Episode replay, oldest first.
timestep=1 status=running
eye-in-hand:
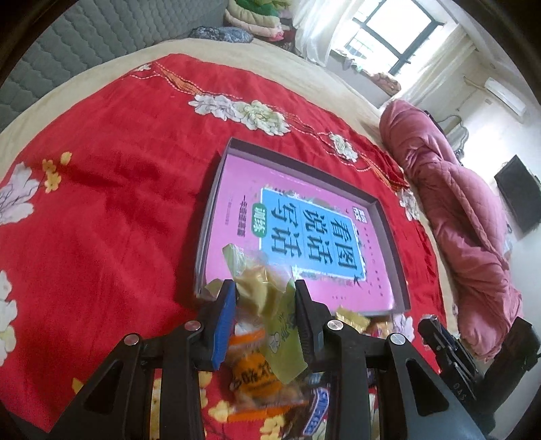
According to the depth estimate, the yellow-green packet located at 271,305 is 11 cm from the camera.
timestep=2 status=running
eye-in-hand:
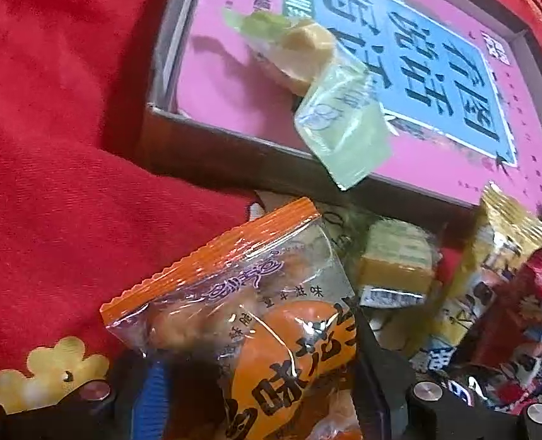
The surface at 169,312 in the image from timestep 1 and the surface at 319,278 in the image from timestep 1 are 17 cm apart.
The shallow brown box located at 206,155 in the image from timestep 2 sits 13 cm from the camera.
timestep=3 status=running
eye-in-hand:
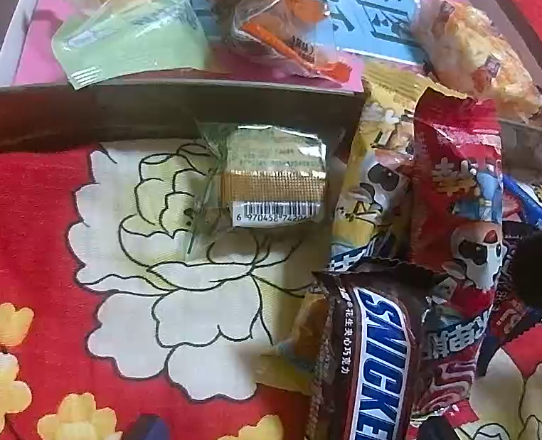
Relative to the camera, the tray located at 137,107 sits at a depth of 14 cm.
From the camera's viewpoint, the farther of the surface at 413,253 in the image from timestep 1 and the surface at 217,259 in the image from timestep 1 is the surface at 413,253 in the image from timestep 1.
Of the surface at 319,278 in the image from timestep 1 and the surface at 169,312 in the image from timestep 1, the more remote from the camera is the surface at 319,278 in the image from timestep 1.
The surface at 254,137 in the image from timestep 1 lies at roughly 34 cm from the camera.
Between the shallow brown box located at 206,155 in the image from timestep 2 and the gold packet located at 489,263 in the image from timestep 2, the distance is 11 cm.
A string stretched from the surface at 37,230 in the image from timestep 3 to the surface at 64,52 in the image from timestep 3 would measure 6 cm.
